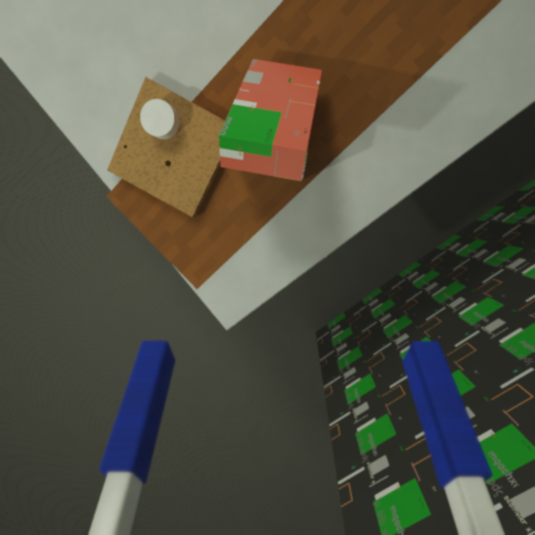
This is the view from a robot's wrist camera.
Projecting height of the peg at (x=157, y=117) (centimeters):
2.2
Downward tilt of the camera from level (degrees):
78
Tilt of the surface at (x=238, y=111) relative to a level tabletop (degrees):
46
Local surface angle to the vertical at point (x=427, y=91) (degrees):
90
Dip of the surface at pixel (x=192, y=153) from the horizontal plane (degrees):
0
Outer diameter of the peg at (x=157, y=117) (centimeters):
4.8
